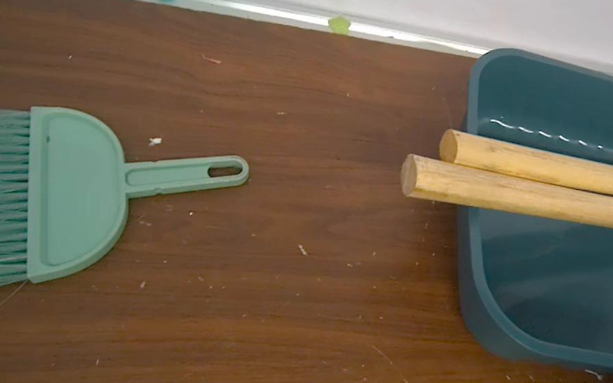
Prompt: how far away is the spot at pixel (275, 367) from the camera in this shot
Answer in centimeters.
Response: 30.2 centimeters.

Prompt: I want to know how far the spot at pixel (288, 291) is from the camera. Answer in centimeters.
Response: 32.8 centimeters.

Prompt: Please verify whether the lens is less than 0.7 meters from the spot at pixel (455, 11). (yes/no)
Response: Yes.

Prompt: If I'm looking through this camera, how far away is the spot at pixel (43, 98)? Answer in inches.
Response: 15.5 inches.

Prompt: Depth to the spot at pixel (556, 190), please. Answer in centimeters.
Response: 28.5 centimeters.

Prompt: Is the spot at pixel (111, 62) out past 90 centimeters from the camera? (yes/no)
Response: No.

